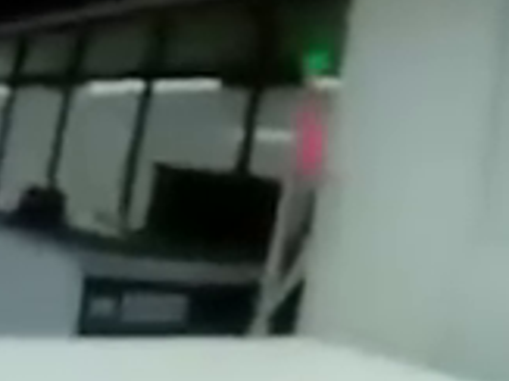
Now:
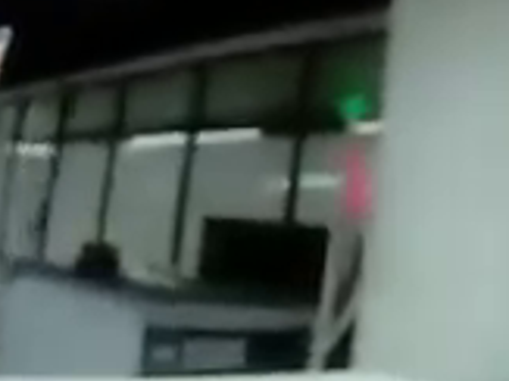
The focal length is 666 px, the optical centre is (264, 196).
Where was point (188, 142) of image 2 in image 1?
[145, 89]
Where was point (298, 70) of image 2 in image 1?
[259, 22]
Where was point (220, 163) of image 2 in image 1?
[175, 112]
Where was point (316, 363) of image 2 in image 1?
[262, 324]
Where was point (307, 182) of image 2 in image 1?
[262, 135]
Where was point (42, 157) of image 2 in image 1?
out of view
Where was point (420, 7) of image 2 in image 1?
out of view
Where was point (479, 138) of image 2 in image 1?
[441, 100]
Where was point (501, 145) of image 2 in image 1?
[463, 108]
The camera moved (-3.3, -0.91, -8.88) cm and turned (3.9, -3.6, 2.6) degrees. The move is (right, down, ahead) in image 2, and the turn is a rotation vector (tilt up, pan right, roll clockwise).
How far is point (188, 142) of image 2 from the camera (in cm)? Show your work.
Match in image 1: (145, 89)
Lens distortion: small
With the camera's turn undone = (145, 89) rotated by (-3.9, 3.6, -2.6) degrees = (185, 140)
Disparity in x = 185 - 188 = -3 px, too small to triangulate
Estimated depth: about 460.9 cm
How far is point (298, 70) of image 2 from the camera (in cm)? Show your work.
Match in image 1: (259, 22)
Lens distortion: small
With the camera's turn undone = (259, 22) rotated by (-3.9, 3.6, -2.6) degrees = (294, 69)
Disparity in x = 294 - 298 = -4 px, too small to triangulate
Estimated depth: about 419.3 cm
